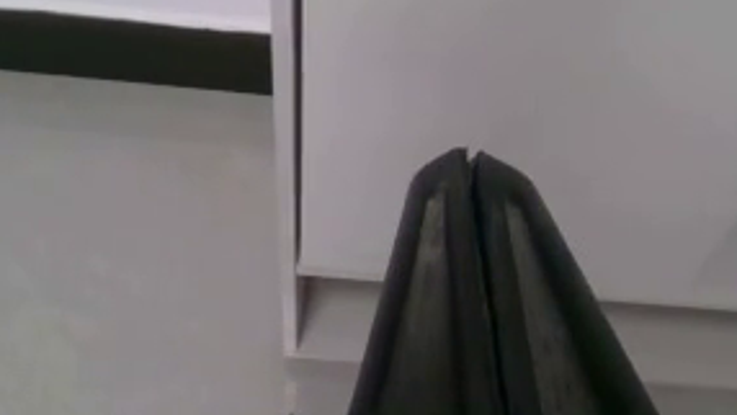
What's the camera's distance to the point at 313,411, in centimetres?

55.8 cm.

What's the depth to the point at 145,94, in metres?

0.674 m.

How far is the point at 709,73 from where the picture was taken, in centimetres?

33.1 cm.

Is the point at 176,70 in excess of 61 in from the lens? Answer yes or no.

No.

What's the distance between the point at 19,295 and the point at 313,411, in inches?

8.5 in.

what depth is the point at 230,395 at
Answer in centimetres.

55.8 cm.

